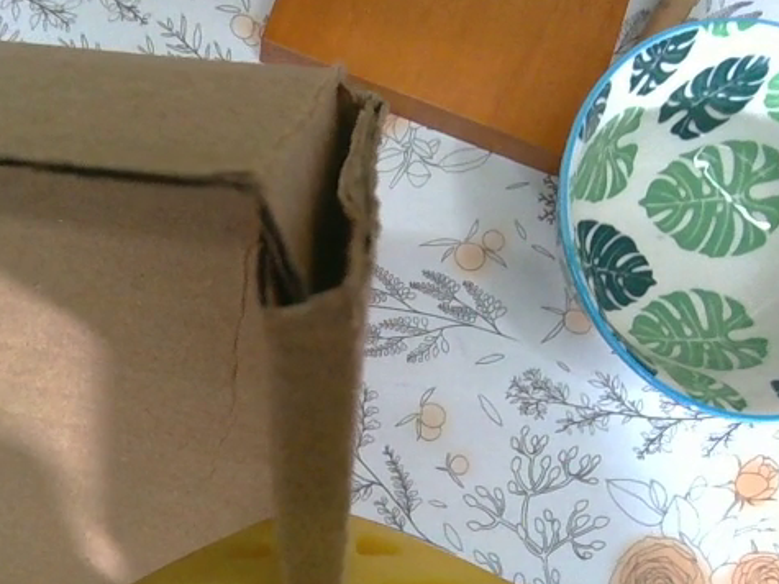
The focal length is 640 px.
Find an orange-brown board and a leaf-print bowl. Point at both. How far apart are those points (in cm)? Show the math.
Orange-brown board: pixel (482, 22), depth ≈ 22.7 cm
Leaf-print bowl: pixel (689, 210), depth ≈ 23.6 cm
Difference in the image plane ≈ 10.3 cm
Depth difference = 23.6 - 22.7 = 0.9 cm
Total distance = √(difference in the image plane² + depth difference²) = √(10.3² + 0.9²) = 10.3 cm
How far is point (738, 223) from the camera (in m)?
0.234
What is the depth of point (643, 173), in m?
0.235
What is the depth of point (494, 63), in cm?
22.6
